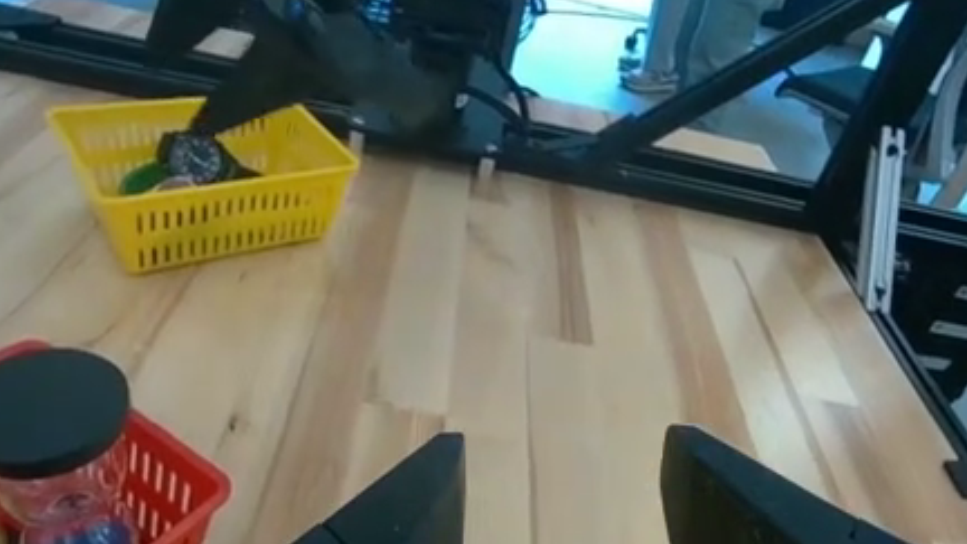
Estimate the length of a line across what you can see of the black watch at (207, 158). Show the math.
Physical span ≈ 5.2 cm
Edge pixels: (157, 158), (236, 158)
Span in the image = 236 − 157 = 79 px
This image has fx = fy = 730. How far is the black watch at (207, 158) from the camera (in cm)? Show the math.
Distance = focal length × physical span / span in the image = 730 × 5.2 / 79 = 48.1 cm
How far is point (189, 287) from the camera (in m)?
0.414
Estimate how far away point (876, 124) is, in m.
0.586
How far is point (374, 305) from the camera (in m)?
0.438
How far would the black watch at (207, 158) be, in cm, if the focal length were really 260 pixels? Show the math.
Distance = focal length × physical span / span in the image = 260 × 5.2 / 79 = 17.1 cm
